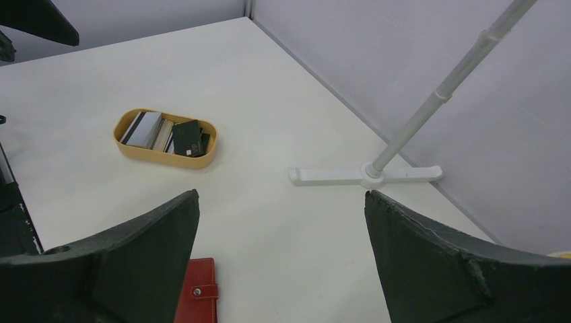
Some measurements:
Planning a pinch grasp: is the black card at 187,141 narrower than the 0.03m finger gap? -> no
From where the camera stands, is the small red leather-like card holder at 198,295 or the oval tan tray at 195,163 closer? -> small red leather-like card holder
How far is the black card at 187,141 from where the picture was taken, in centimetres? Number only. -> 56.9
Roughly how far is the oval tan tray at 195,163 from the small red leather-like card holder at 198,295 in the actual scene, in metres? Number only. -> 0.240
